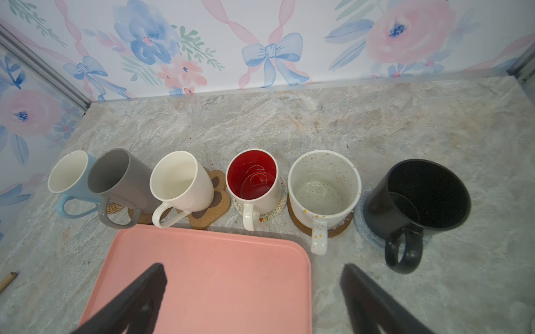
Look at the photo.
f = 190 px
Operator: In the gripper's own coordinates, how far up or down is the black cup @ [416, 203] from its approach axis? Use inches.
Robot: Down 3.2 in
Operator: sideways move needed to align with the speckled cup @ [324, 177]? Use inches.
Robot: Right 4.9 in
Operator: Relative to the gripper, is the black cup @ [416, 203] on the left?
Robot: No
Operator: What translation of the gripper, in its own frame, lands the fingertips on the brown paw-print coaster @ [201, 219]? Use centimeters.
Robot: Left 9.6 cm / down 16.2 cm / forward 22.2 cm
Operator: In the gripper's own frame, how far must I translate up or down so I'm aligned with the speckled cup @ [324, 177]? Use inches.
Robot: Down 2.8 in
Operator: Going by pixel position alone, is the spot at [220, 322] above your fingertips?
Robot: No
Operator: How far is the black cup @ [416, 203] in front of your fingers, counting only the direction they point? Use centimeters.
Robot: ~16.0 cm
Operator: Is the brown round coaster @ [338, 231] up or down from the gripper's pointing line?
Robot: Down
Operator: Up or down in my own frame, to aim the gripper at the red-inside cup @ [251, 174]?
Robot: Down
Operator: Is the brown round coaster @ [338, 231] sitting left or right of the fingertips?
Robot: Right
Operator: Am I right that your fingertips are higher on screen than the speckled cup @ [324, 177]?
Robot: No
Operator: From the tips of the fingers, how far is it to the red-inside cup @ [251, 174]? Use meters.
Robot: ~0.263 m
